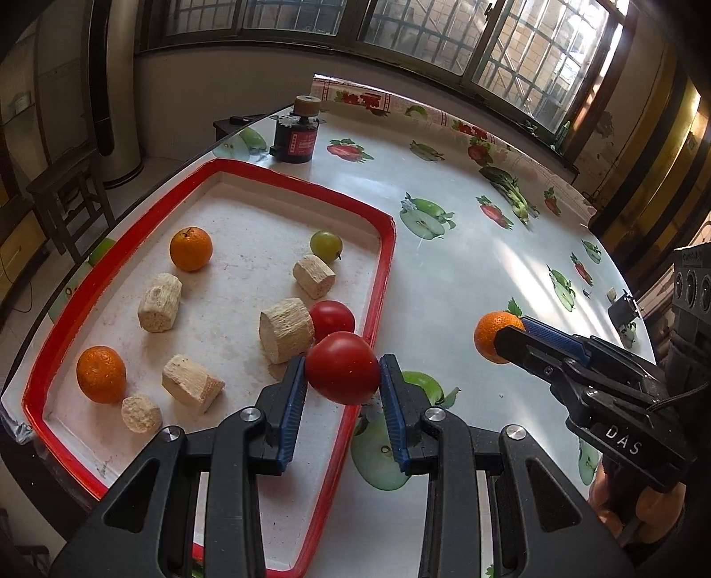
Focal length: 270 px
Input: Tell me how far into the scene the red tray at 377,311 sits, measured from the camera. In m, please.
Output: The camera is 0.191m from the red tray at 377,311.
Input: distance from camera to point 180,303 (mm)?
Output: It's 178mm away.
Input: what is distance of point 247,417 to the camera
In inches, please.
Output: That's 3.0in.
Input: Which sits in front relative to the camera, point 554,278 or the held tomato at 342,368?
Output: Going with the held tomato at 342,368.
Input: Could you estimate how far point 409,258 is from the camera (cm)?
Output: Looks like 27.4cm.
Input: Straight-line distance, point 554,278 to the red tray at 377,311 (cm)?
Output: Around 36.1cm, point to point.
